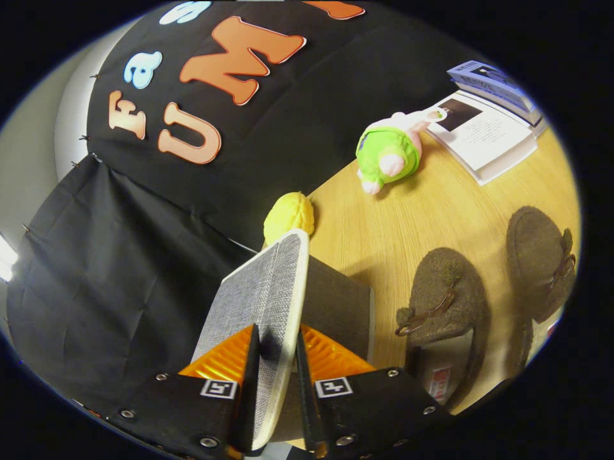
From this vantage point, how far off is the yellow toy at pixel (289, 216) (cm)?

51.1cm.

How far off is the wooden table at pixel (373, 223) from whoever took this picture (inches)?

15.2in.

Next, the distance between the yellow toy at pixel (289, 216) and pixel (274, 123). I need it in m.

0.390m.

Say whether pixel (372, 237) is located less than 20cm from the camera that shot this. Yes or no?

No.

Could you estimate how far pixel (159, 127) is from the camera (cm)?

62.8cm.

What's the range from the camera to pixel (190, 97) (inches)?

20.5in.

